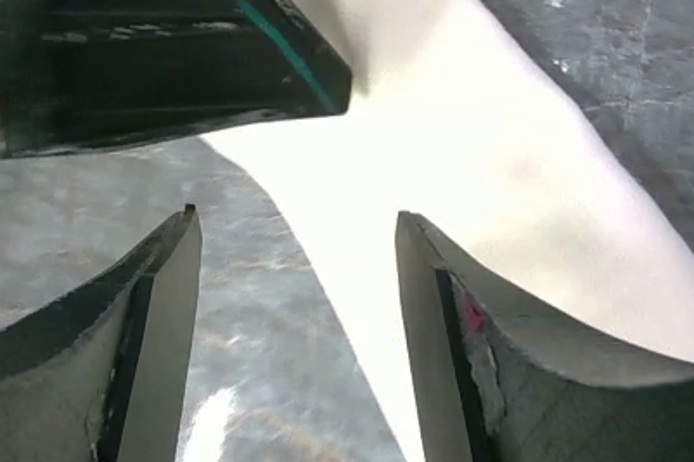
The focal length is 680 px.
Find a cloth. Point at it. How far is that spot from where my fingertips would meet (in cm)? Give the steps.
Where the fingertips would meet: at (298, 230), depth: about 14.9 cm
Cloth: at (457, 134), depth: about 16.8 cm
Forward = object depth - fingertip depth = 16.8 - 14.9 = 1.9 cm
Right of the fingertips: about 3.9 cm
Down from the fingertips: about -2.1 cm
Distance = sqrt(forward^2 + right^2 + down^2) = sqrt(1.9^2 + 3.9^2 + (-2.1)^2) = 4.8 cm
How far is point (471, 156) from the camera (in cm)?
16.7
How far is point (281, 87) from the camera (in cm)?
16.3
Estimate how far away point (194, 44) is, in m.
0.147
